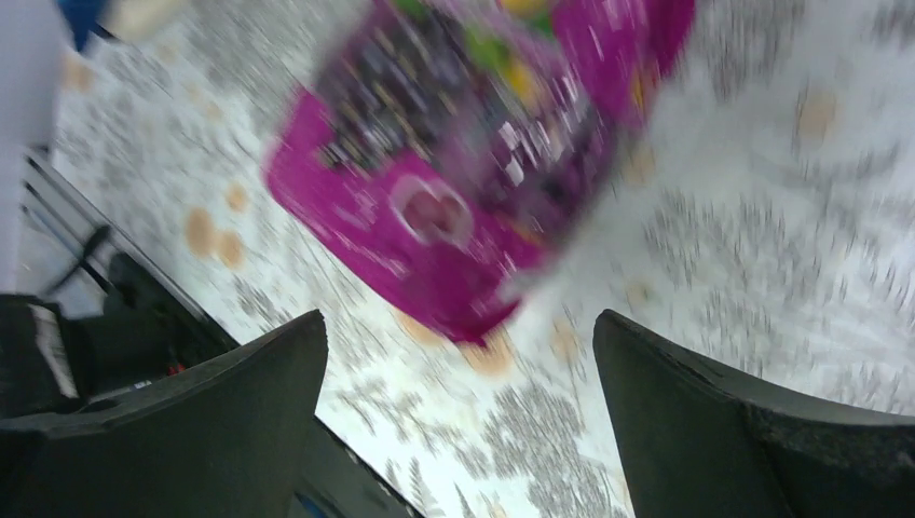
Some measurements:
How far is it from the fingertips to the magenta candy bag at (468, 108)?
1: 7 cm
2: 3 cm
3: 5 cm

1

